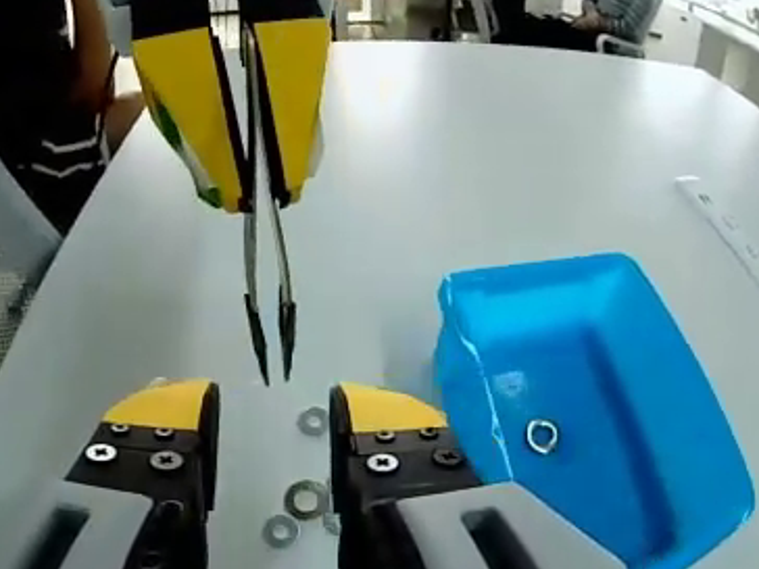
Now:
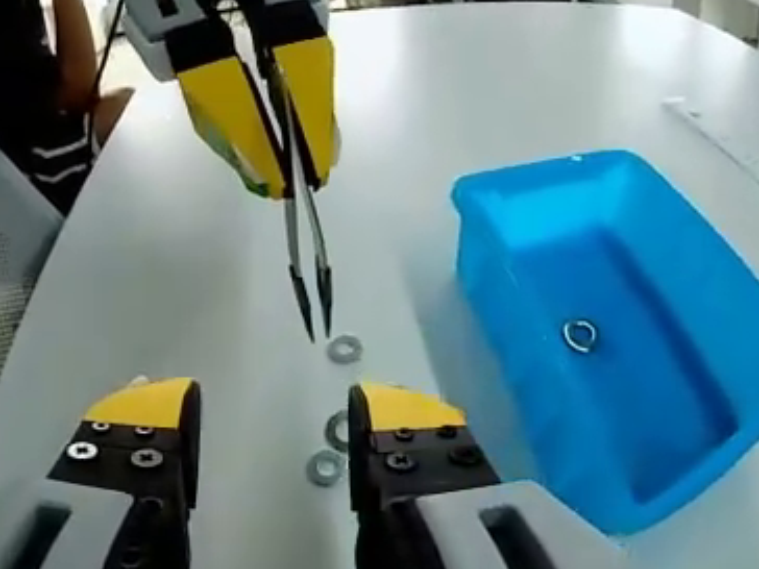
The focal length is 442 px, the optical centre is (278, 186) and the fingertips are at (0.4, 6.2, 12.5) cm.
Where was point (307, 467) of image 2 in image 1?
[263, 531]
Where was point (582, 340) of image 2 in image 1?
[543, 441]
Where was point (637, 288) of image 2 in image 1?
[607, 391]
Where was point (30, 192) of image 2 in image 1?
[30, 211]
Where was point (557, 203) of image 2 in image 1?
[544, 301]
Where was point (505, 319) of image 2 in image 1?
[472, 415]
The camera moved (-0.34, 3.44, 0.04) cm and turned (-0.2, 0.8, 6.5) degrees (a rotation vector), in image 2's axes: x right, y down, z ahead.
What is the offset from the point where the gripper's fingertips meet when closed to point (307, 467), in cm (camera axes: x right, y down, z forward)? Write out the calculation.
Match in image 1: (263, 531)
Lens distortion: too large to triangulate
Estimated depth ≈ 14.3 cm
Right of the camera ≈ 1.1 cm
Down from the camera ≈ 10.7 cm
From the fingertips = (right, down, depth) − fingertips = (1.1, 10.7, 14.3) − (0.4, 6.2, 12.5) = (0.7, 4.5, 1.8) cm
Between the fingers? no
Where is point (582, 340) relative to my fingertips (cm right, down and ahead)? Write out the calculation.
Match in image 1: (543, 441)
Lens distortion: too large to triangulate
Estimated depth ≈ 15.7 cm
Right of the camera ≈ 13.9 cm
Down from the camera ≈ 7.0 cm
From the fingertips = (right, down, depth) − fingertips = (13.9, 7.0, 15.7) − (0.4, 6.2, 12.5) = (13.5, 0.8, 3.2) cm
Between the fingers? no
